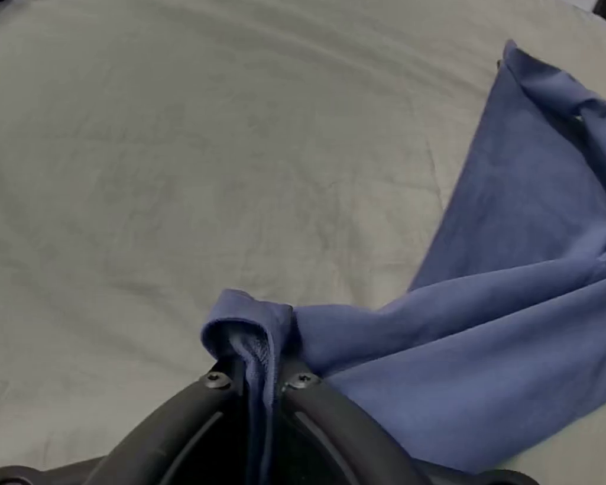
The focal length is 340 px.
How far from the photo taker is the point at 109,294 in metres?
0.152

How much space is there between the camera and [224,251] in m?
0.171

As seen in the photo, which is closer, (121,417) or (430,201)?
(121,417)

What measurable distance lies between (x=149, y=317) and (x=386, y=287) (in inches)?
4.72

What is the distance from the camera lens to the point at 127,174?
0.186m

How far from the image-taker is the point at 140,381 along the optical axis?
133mm

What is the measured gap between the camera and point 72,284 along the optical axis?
0.150 metres

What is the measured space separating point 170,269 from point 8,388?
0.371 feet

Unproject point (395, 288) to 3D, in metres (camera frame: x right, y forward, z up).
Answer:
(0.048, 0.171, -0.024)

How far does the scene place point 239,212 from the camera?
0.595 feet

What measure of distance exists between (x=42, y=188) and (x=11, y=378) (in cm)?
12.3

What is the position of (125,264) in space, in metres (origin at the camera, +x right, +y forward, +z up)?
(-0.093, 0.160, -0.013)

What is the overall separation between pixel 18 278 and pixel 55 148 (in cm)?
10.1

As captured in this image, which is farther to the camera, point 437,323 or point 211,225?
point 211,225

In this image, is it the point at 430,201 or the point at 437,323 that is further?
the point at 430,201

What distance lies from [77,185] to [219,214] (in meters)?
0.098

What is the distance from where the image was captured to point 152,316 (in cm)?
15.0

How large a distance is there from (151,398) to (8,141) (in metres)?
0.232

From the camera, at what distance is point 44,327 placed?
136mm

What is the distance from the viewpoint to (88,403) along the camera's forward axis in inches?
4.87

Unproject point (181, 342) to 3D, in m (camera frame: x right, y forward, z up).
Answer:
(-0.056, 0.146, -0.048)
